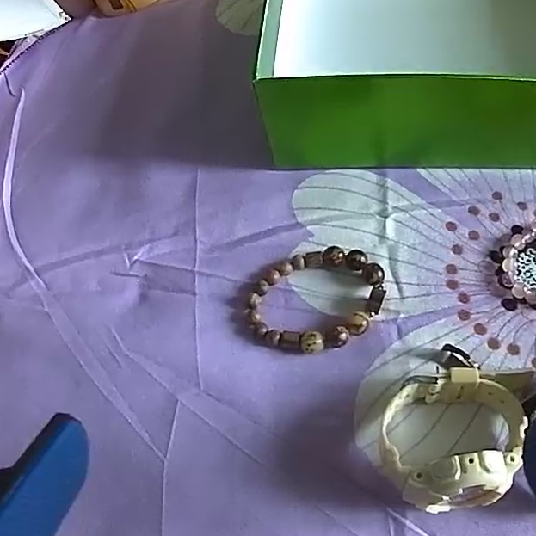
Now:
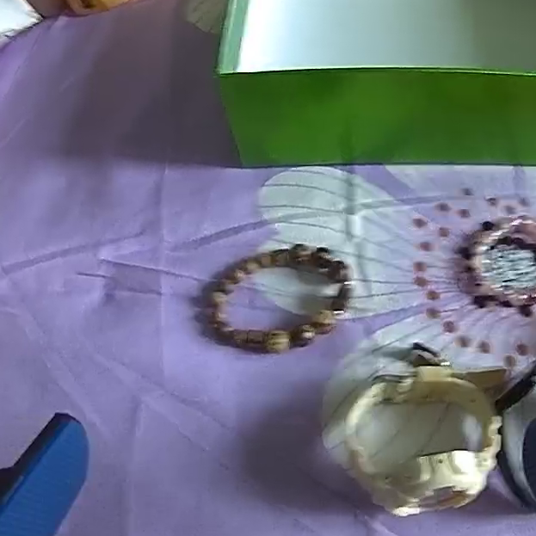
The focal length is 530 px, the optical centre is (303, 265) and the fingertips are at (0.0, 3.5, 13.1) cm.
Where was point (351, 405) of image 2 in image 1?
[383, 405]
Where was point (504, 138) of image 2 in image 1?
[532, 142]
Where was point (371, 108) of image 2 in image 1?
[402, 113]
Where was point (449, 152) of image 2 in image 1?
[479, 156]
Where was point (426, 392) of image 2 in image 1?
[457, 393]
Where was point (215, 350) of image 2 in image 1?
[250, 350]
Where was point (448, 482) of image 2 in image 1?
[478, 480]
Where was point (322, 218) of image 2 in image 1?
[355, 220]
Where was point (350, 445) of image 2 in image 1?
[382, 444]
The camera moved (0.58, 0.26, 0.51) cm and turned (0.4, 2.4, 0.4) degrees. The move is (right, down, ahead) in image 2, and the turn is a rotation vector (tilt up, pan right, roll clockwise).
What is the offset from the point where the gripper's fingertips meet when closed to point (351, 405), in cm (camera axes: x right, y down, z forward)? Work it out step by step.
In image 1: (383, 405)
Lens distortion: too large to triangulate
Depth by eye ≈ 22.8 cm
Right of the camera ≈ 2.1 cm
Down from the camera ≈ 6.2 cm
From the fingertips = (right, down, depth) − fingertips = (2.1, 6.2, 22.8) − (0.0, 3.5, 13.1) = (2.1, 2.7, 9.7) cm
Between the fingers? no
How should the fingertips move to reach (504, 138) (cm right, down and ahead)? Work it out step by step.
In image 1: (532, 142)
Lens distortion: too large to triangulate
Depth by eye ≈ 26.5 cm
Right of the camera ≈ 10.8 cm
Down from the camera ≈ -6.9 cm
From the fingertips = (right, down, depth) − fingertips = (10.8, -6.9, 26.5) − (0.0, 3.5, 13.1) = (10.8, -10.4, 13.4) cm
Between the fingers? no
